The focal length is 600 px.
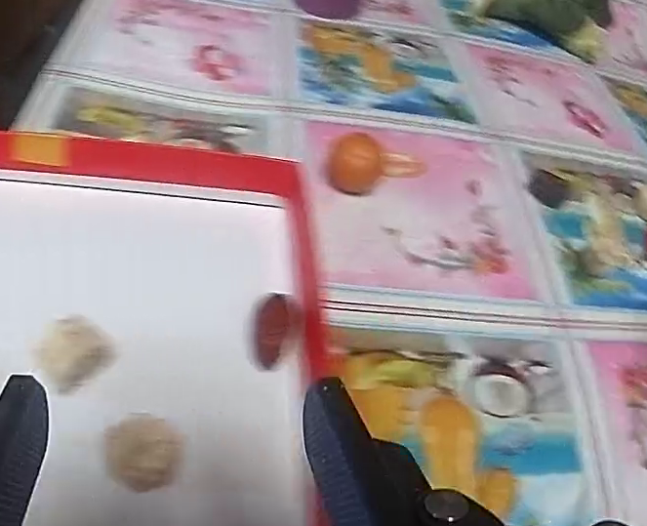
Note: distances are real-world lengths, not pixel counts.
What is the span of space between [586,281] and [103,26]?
35.5 cm

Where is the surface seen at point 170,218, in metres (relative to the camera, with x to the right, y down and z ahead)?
(-0.071, -0.021, 0.272)

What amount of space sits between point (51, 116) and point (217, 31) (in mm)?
162

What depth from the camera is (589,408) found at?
0.857 feet

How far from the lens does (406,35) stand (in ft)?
1.550

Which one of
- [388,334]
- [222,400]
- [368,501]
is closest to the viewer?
[368,501]

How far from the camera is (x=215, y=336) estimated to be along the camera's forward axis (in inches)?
9.39

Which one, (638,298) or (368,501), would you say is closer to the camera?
(368,501)

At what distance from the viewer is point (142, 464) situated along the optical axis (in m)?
0.180

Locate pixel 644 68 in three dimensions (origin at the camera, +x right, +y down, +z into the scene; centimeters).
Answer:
(35.5, -19.4, 55.5)

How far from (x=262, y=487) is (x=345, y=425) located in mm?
114

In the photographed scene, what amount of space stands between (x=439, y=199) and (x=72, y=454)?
0.235 metres

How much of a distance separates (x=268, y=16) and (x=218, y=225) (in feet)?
0.825

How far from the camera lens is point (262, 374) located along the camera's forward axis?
0.766ft

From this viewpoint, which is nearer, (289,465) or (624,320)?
(289,465)

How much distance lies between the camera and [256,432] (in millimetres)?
216

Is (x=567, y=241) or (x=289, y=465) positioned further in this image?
(x=567, y=241)

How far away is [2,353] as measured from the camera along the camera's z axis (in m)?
0.204

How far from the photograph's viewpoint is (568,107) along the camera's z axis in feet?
1.463

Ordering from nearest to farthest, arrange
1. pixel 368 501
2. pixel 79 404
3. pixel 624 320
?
pixel 368 501, pixel 79 404, pixel 624 320

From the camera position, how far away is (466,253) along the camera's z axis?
0.313m

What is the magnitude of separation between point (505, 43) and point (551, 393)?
356mm

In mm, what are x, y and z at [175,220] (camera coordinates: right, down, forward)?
(-68, -20, 273)
